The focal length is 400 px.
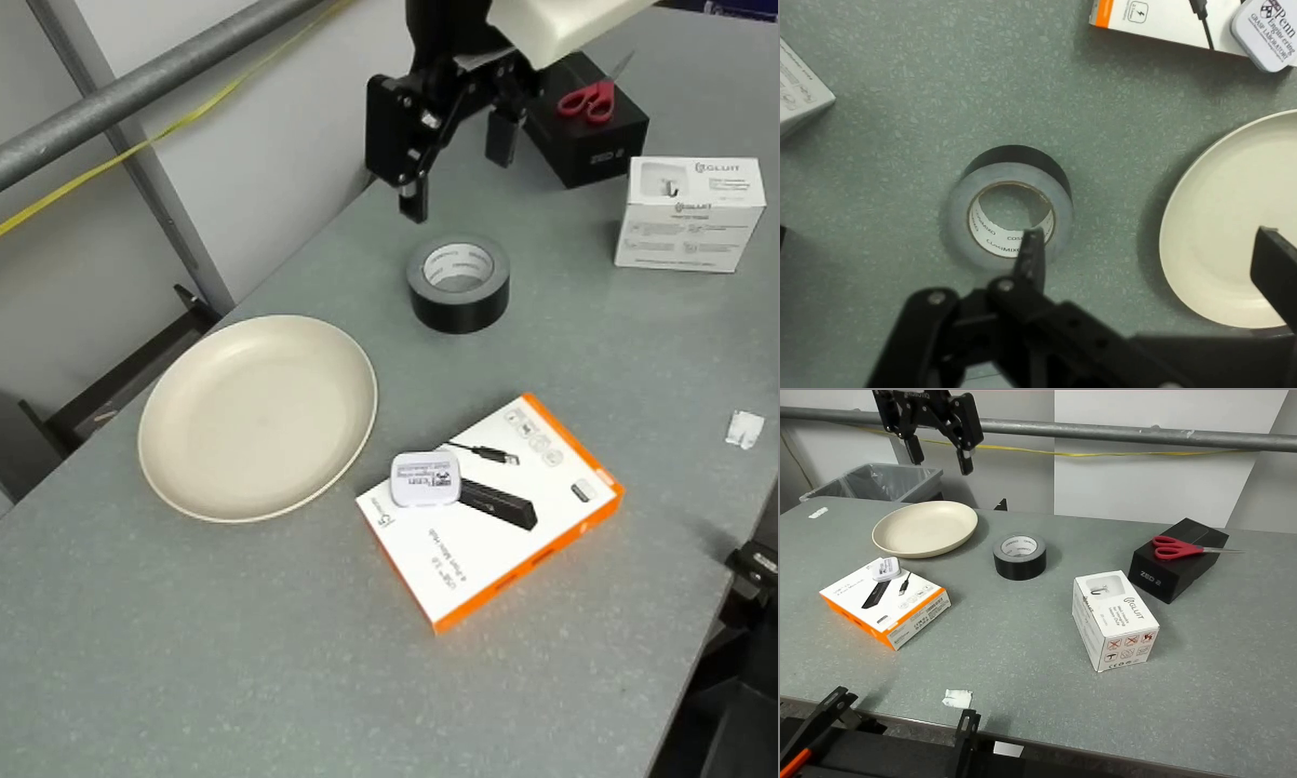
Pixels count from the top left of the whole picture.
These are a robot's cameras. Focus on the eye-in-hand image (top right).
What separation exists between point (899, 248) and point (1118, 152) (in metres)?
0.256

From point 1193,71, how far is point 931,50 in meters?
0.235

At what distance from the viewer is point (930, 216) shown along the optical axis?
424mm

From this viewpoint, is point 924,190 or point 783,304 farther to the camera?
point 783,304

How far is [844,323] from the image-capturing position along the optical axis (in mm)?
487

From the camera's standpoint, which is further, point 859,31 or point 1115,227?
point 1115,227

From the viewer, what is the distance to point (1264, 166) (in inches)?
15.32

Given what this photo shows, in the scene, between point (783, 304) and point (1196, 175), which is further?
point (783, 304)

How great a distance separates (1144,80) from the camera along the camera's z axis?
359 mm

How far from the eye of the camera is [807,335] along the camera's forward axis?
0.496 m

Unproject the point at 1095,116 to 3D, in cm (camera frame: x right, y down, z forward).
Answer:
(5.5, -7.4, 37.5)

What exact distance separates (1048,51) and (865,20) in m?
0.154

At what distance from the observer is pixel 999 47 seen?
0.349 meters

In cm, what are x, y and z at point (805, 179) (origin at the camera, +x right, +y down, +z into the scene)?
(-22.7, -1.3, 40.9)

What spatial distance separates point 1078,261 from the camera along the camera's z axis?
0.447m

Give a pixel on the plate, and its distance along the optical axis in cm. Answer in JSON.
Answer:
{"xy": [1290, 179], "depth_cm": 39.4}

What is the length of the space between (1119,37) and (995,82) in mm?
117

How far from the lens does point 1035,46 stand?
34.9 centimetres
